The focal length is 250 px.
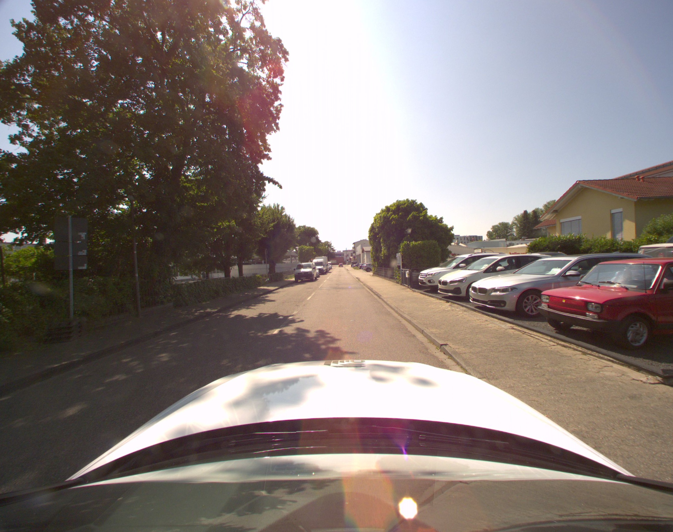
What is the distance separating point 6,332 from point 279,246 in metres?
20.3

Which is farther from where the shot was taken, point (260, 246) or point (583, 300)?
point (260, 246)

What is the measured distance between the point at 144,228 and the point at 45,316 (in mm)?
4665

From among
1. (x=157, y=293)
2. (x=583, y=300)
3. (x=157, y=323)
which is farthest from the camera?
(x=157, y=293)

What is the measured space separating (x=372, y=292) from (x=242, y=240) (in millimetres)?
10813

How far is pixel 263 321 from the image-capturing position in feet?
24.2

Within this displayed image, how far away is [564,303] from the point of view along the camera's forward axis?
4.42 metres

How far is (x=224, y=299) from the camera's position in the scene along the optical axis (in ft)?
42.1

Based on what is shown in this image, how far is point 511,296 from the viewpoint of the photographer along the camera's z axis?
616 cm

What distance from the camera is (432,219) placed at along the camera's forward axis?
715 inches

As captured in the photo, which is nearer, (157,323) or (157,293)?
(157,323)

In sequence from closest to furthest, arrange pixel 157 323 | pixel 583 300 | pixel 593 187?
pixel 583 300, pixel 157 323, pixel 593 187

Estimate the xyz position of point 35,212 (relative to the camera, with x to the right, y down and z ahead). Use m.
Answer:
(-6.88, -1.16, 5.67)

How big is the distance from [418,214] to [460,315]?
12.4m

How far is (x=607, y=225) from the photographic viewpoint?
1823 centimetres

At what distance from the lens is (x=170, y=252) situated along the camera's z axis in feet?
31.3

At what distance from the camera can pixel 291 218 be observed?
28.2 metres

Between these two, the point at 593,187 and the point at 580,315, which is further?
the point at 593,187

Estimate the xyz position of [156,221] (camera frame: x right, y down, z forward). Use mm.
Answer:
(-6331, -1463, 8618)

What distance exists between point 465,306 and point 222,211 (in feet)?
32.1

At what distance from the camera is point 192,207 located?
33.6 feet

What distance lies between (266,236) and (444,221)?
47.5ft

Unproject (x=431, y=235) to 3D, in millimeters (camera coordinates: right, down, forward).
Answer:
(6495, -2043, 18209)
